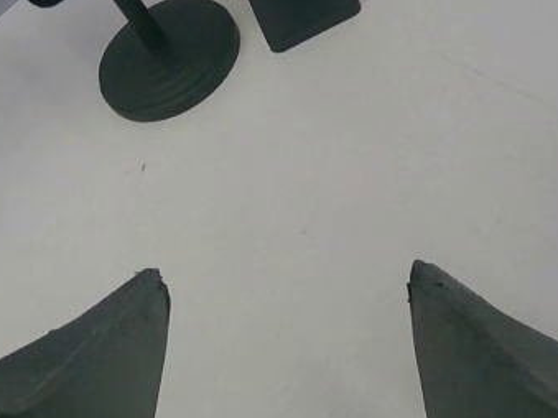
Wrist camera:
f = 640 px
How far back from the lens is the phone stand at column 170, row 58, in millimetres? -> Roughly 458 millimetres.
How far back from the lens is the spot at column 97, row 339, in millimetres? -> Roughly 101 millimetres.
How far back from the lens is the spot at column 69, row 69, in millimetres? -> Roughly 525 millimetres.
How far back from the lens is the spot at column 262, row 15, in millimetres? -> Roughly 457 millimetres.
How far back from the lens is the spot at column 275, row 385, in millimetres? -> Roughly 323 millimetres.
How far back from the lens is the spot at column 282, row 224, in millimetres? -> Roughly 372 millimetres.
